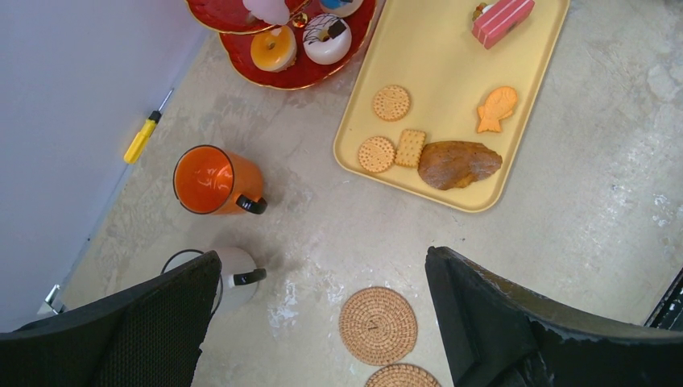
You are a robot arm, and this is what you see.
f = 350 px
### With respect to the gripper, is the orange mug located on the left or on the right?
Left

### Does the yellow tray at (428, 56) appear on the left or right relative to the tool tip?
Right

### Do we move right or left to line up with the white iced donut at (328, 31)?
Left

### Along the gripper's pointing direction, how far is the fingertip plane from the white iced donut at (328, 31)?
38.8 centimeters

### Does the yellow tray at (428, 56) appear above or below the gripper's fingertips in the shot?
Above

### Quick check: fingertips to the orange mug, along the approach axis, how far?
26.8 centimeters

